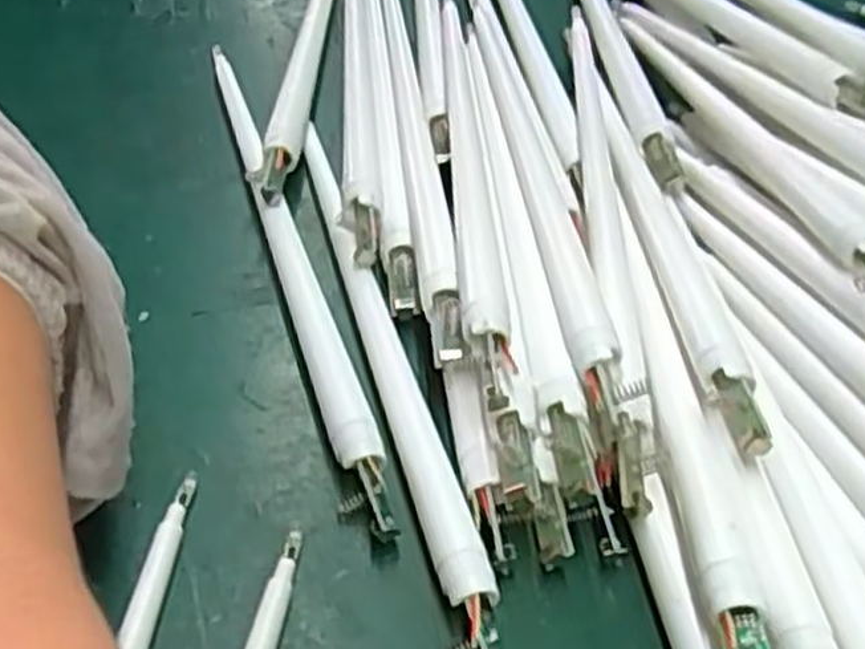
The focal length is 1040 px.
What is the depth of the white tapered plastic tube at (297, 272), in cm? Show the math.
Edge pixels: (226, 55), (362, 510)
Real span: about 13.4 cm
Apparent span = sqrt((362 - 226)^2 + (510 - 55)^2) = 475 px
Distance from the camera = focal length * real span / apparent span = 1040 * 13.4 / 475 = 29.3 cm
